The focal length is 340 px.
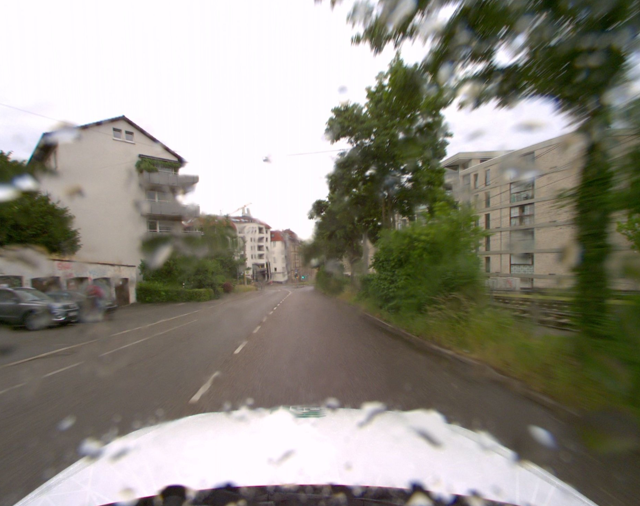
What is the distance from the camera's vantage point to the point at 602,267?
4.74m

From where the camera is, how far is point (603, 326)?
4674mm

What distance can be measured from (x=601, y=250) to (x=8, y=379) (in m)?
9.58

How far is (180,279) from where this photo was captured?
2859 cm

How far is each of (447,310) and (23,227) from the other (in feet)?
85.2

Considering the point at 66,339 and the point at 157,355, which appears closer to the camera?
the point at 157,355

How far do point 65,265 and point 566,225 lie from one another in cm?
2272

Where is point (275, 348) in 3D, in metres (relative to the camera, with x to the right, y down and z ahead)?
(-1.03, 2.16, 7.46)

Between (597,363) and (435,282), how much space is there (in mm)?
3367

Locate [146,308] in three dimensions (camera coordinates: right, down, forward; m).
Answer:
(-12.05, 3.79, 22.03)

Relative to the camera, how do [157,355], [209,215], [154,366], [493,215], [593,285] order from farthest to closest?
[209,215]
[493,215]
[157,355]
[154,366]
[593,285]

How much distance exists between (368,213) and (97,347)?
1330 cm

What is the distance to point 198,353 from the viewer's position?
23.4 ft

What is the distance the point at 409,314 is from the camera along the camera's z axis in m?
9.67

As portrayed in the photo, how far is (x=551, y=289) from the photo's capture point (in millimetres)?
5315

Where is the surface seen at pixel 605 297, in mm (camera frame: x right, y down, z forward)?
(3626, 583, 4597)

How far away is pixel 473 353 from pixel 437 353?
0.82m

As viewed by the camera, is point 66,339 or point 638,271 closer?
point 638,271

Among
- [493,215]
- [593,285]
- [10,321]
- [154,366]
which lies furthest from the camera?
[493,215]

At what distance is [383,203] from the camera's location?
14.7 m

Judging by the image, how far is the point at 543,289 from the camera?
5443mm

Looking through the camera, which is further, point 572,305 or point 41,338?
point 41,338

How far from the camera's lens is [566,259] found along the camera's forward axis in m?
5.06
